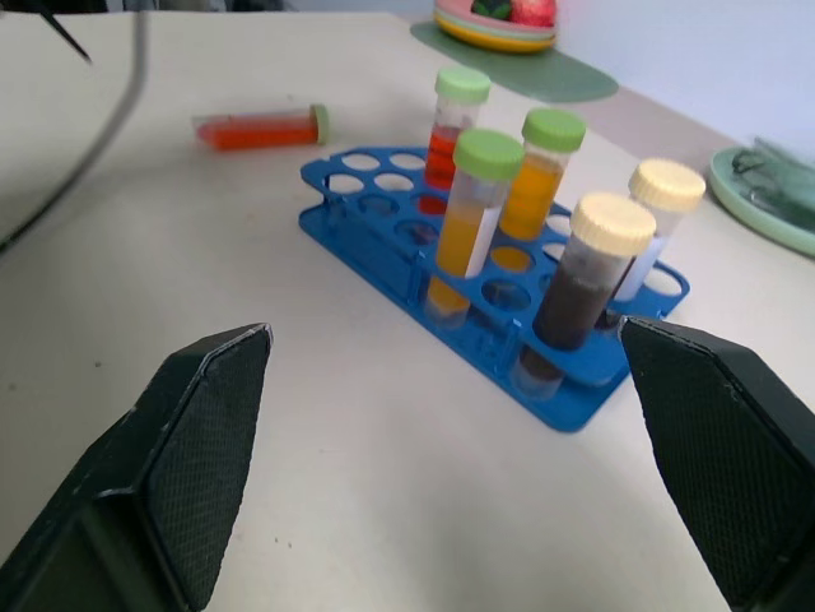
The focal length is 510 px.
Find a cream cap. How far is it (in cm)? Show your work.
Pixel: (609, 222)
Edge pixels: (577, 206), (648, 242)
Apparent size = √((648 − 577)² + (242 − 206)²) = 80 px
Real size ≈ 3.3 cm
Depth = focal length × real size / apparent size = 510 × 3.3 / 80 = 21.0 cm
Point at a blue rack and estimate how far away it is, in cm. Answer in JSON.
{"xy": [375, 228], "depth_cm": 30.4}
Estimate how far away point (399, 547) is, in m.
0.21
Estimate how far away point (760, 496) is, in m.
0.06
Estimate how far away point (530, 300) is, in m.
0.28
